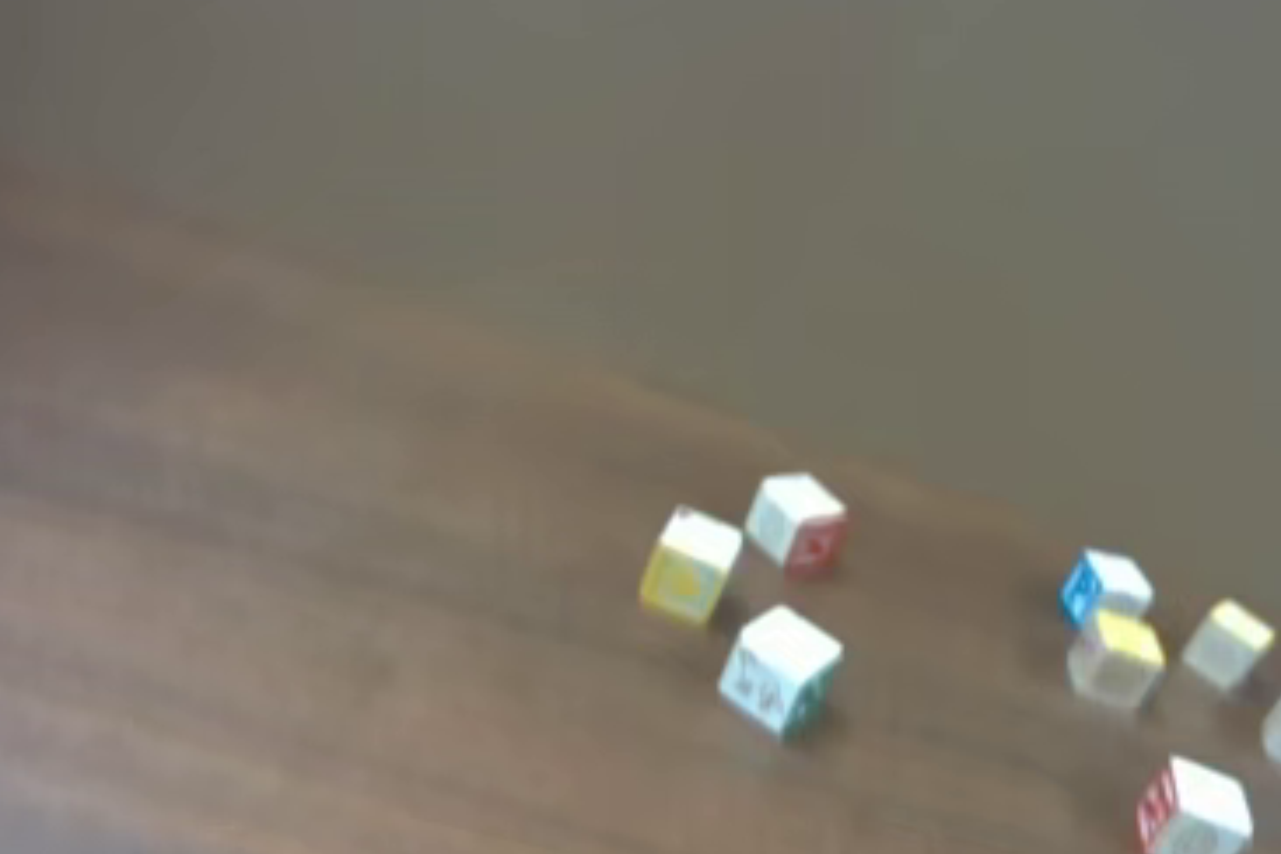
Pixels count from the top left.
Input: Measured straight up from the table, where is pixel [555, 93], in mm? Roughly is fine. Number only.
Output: 129
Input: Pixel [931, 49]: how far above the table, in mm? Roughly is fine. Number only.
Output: 212
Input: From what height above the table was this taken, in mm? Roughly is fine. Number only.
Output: 258
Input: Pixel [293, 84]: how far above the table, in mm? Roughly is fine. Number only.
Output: 86
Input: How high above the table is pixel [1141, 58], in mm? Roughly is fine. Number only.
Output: 244
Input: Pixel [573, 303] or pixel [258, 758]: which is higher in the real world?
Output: pixel [573, 303]
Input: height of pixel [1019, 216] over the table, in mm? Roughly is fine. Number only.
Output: 155
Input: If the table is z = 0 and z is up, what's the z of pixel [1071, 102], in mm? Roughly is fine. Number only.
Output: 214
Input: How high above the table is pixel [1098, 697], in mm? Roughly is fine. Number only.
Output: 0
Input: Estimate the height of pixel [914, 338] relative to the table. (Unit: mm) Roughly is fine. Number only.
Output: 76
